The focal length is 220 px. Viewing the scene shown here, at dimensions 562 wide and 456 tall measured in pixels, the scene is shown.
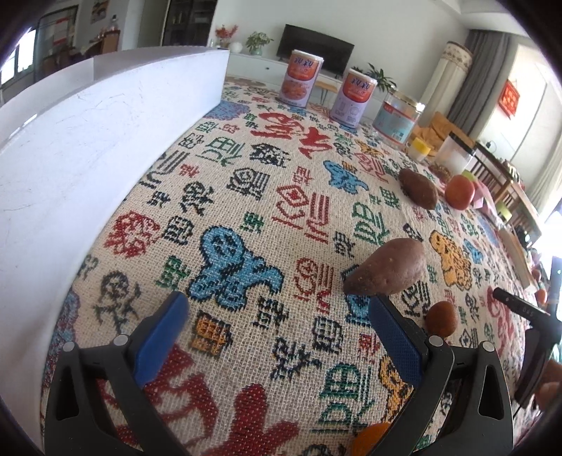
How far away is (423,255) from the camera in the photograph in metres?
0.148

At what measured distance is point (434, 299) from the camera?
16.2 cm

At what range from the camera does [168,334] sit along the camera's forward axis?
7.9cm

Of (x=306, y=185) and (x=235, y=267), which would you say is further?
(x=306, y=185)

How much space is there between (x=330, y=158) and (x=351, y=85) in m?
0.201

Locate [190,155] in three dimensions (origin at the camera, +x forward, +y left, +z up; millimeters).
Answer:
(200, 90, 79)

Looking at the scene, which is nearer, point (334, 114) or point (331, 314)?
point (331, 314)

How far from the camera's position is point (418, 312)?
14.9 centimetres

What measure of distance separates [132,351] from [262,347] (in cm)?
7.1

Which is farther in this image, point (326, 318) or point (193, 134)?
point (193, 134)

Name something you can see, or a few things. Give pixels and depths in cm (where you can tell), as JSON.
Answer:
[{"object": "orange fruit", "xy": [372, 437]}, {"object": "small brown round fruit", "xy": [441, 318], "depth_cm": 12.5}, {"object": "patterned tablecloth", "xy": [245, 210], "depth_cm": 17.1}, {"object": "white box", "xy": [87, 158]}, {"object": "sweet potato", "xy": [385, 268], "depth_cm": 13.1}]

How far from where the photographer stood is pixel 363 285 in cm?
13.1

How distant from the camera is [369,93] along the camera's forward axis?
13.02 inches

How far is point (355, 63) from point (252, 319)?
2941mm

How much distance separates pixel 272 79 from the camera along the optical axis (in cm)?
217.5

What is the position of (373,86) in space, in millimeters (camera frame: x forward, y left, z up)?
(318, -183, 282)

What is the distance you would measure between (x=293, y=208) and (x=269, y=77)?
272.0 cm

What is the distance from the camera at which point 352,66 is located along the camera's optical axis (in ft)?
6.439
